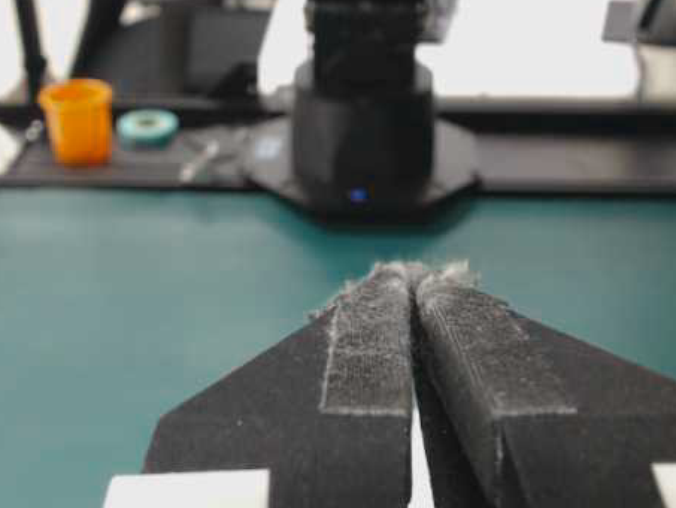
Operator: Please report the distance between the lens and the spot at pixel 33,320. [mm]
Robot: 641 millimeters
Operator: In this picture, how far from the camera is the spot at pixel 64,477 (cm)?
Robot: 52.1 centimeters
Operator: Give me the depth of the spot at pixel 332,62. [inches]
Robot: 28.5 inches
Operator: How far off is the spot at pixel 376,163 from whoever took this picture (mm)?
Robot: 741 millimeters
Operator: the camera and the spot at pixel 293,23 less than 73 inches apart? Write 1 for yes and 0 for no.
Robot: 1
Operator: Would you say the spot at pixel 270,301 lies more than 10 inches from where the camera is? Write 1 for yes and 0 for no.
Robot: 1
